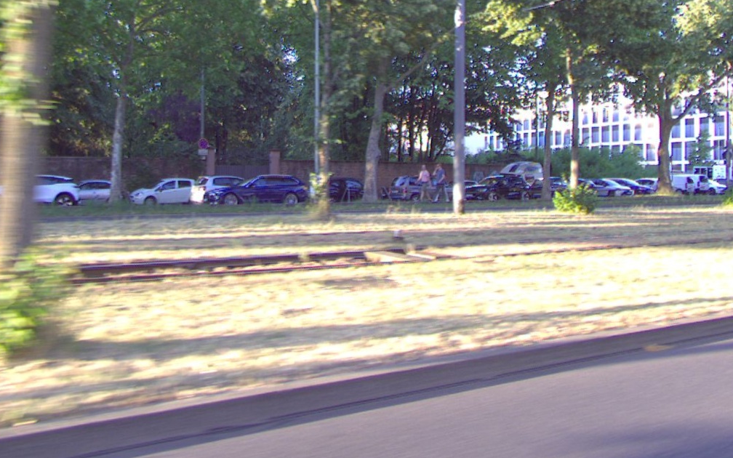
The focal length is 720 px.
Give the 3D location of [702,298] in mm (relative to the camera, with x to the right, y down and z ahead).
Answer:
(3248, 631, 7527)

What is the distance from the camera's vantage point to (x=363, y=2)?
1777 cm

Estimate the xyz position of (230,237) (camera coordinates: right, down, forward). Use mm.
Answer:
(-2430, 149, 12685)

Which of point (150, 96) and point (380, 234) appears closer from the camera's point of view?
point (380, 234)

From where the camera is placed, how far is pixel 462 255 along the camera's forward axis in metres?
10.7

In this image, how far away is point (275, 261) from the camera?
9665mm

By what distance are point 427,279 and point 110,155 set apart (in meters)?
23.2

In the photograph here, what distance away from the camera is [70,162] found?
38266 mm

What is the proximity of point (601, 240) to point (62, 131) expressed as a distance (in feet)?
112

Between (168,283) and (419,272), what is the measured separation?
10.3ft

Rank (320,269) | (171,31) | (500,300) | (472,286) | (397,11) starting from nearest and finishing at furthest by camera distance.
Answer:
(500,300), (472,286), (320,269), (397,11), (171,31)

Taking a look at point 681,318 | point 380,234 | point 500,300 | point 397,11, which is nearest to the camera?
point 681,318

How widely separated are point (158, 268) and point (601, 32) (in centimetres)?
2021

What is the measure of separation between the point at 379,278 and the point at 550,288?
1.92 metres

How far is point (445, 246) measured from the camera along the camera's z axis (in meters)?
12.3

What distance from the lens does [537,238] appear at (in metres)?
13.4

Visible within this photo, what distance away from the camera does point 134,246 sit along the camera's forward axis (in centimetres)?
1096

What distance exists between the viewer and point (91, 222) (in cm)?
1467

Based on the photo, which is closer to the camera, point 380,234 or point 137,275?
point 137,275

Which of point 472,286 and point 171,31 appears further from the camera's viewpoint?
point 171,31

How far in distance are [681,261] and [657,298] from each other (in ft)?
12.5

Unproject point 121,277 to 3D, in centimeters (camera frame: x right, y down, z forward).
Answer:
(-285, 54, 814)

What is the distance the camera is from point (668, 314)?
6.73 meters
